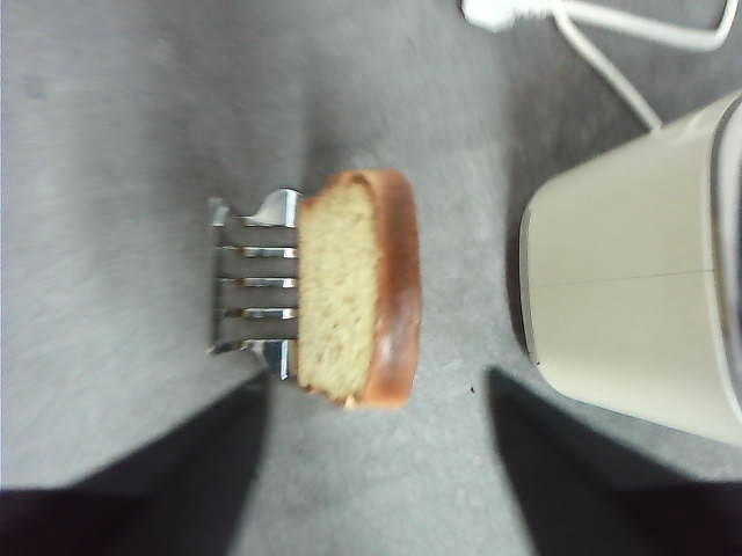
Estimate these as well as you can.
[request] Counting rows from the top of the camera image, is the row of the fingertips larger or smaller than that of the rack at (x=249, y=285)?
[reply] Larger
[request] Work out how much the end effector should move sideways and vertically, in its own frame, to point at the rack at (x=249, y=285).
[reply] Left 81 mm; down 47 mm
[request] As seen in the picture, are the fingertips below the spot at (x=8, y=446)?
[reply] No
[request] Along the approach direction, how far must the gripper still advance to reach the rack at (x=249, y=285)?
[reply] Roughly 190 mm
